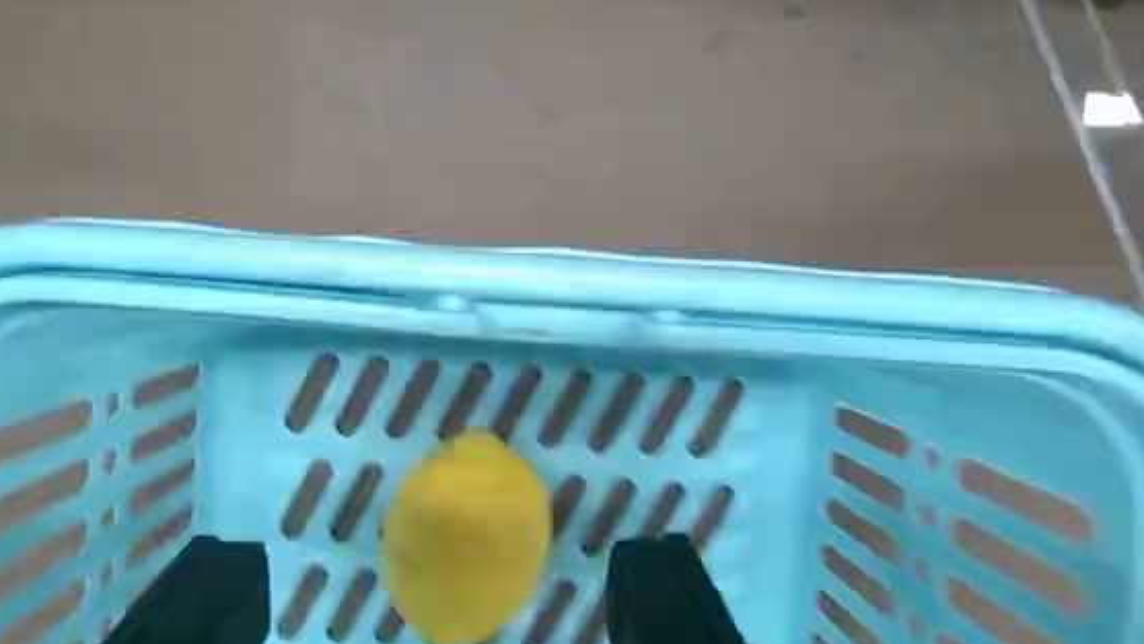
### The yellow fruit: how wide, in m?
Approximately 0.075 m

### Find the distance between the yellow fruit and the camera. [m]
Approximately 0.293 m

